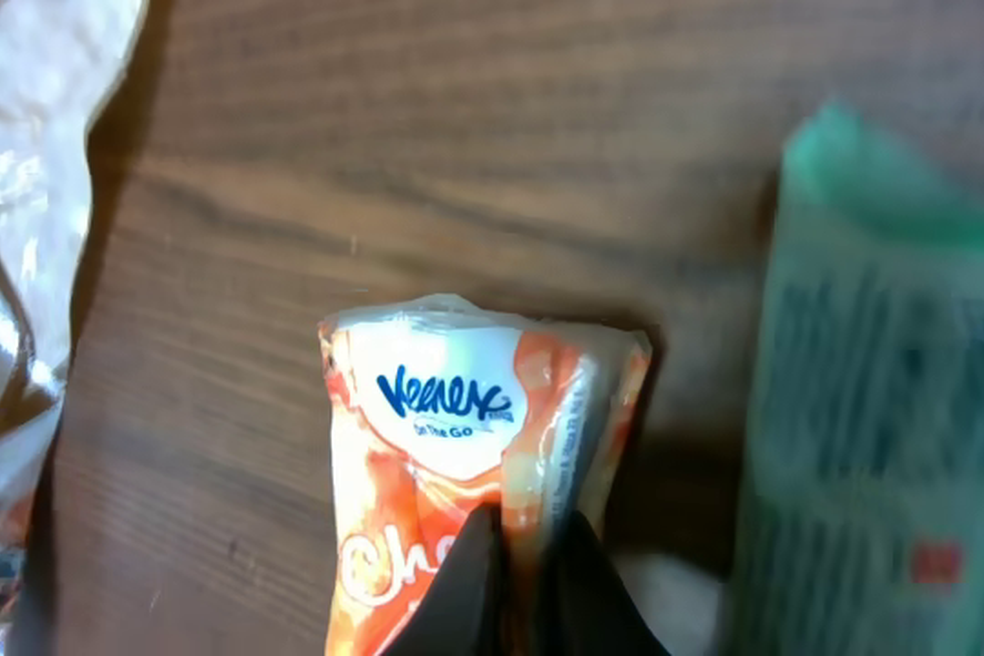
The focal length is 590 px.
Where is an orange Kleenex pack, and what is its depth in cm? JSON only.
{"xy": [483, 398], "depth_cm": 8.2}
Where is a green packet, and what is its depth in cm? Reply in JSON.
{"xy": [933, 520], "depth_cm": 6.3}
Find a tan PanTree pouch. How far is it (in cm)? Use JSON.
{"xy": [46, 55], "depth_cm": 13.3}
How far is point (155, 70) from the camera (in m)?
0.14
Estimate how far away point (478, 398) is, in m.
0.08
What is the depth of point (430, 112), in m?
0.11
